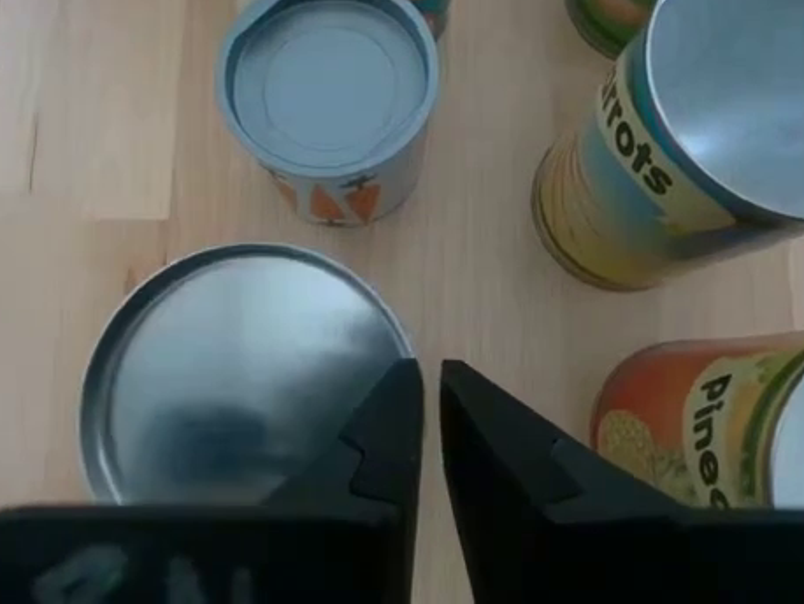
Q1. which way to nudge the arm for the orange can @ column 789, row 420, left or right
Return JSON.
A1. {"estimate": "right"}

